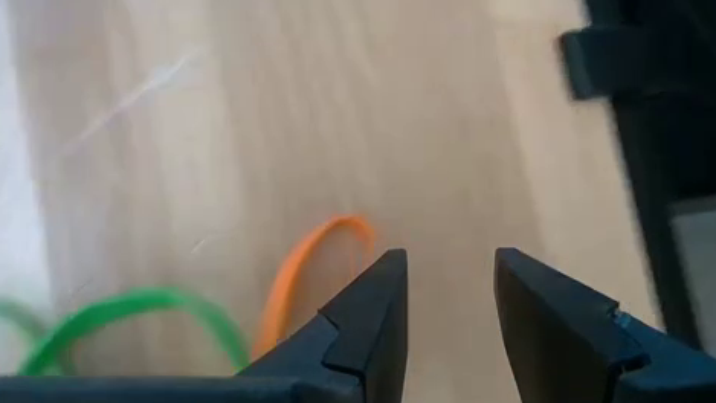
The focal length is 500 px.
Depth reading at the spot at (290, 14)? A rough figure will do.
Its depth is about 0.15 m.
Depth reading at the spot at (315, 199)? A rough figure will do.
Its depth is about 0.14 m.
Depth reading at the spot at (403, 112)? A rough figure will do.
Its depth is about 0.15 m.
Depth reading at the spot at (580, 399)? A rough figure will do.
Its depth is about 0.06 m.
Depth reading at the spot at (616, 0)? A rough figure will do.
Its depth is about 0.19 m.
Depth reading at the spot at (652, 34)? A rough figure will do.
Its depth is about 0.19 m.
